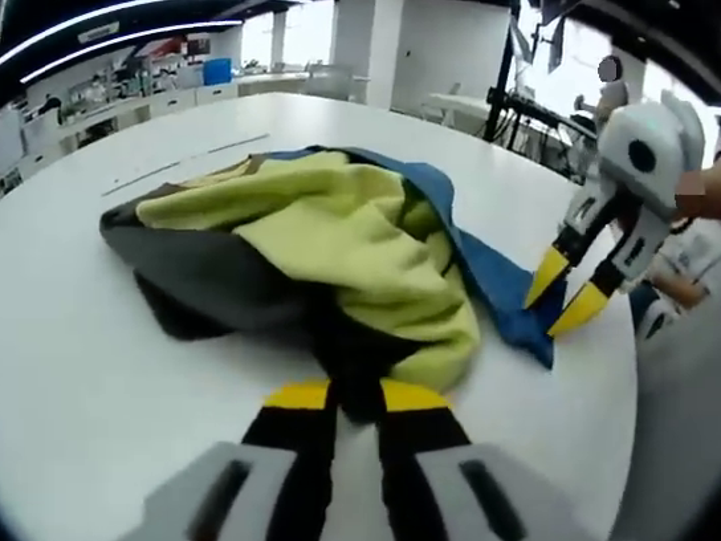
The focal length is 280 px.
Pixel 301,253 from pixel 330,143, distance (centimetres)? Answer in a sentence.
The vector from pixel 301,253 to pixel 330,143 has a length of 33.4 centimetres.
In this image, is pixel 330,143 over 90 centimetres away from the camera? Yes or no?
no
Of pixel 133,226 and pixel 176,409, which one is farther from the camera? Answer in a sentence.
Comparing pixel 176,409 with pixel 133,226, the object at greater depth is pixel 133,226.
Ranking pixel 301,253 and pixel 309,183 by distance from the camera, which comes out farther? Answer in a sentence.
Comparing pixel 309,183 and pixel 301,253, the more distant object is pixel 309,183.
